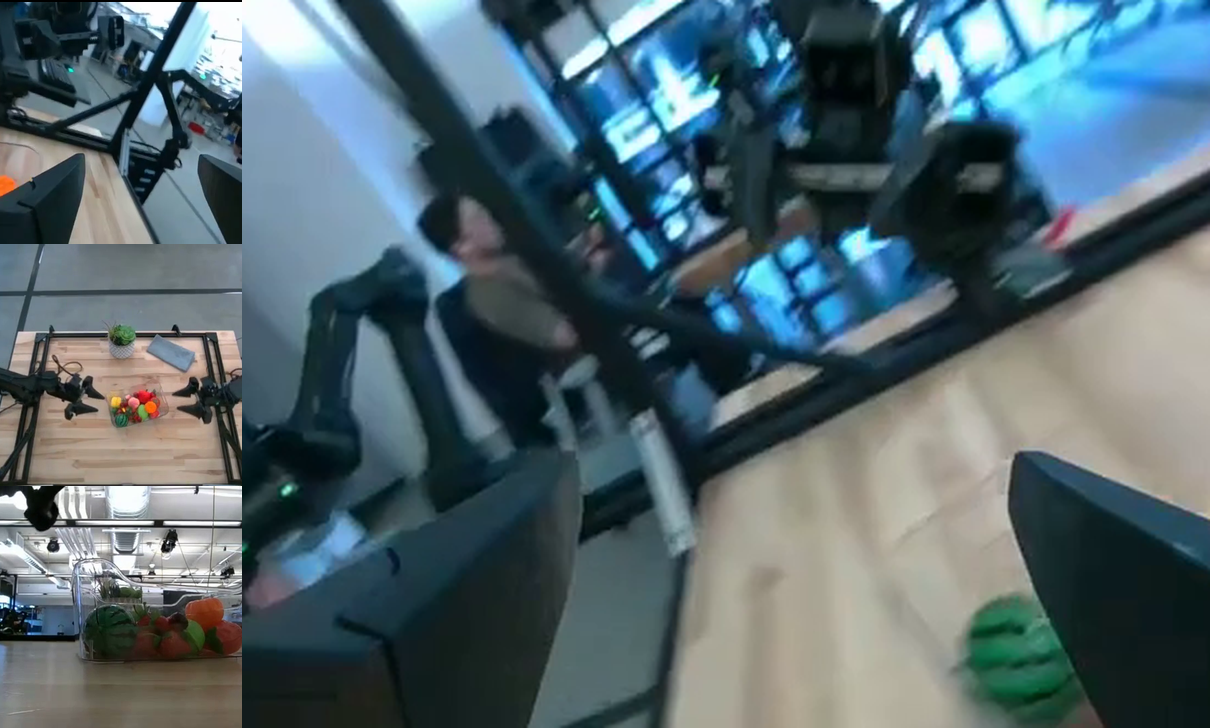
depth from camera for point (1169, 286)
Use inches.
Roughly 25 inches
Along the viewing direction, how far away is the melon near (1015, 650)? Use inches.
Roughly 14 inches
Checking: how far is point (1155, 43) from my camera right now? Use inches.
Roughly 145 inches
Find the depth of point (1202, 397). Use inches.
Roughly 19 inches
